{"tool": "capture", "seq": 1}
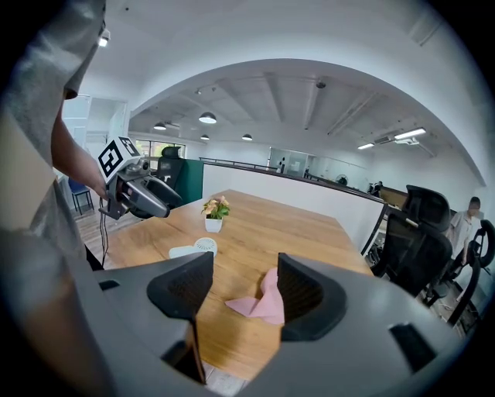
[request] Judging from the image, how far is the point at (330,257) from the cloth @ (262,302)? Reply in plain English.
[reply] It's about 0.391 m.
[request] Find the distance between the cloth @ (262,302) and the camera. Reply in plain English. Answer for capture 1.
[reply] Close to 0.186 m.
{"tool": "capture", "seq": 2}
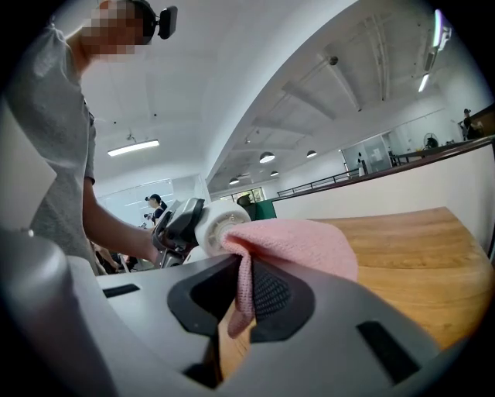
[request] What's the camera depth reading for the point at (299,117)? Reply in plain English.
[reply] I'd say 3.657 m.
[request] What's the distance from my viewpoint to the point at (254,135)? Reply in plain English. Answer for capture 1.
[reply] About 5.781 m.
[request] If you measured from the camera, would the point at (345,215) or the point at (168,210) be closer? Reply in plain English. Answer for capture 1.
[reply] It looks like the point at (168,210) is nearer.
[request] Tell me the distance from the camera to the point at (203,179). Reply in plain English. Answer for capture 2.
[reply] The point at (203,179) sits about 3.541 m away.
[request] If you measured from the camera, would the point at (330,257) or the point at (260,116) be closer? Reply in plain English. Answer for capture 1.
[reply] The point at (330,257) is nearer the lens.
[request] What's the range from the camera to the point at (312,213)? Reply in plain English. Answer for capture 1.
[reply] I'd say 0.882 m.
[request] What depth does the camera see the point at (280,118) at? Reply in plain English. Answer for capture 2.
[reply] Depth: 3.532 m.
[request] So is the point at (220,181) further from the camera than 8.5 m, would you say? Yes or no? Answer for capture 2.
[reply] no
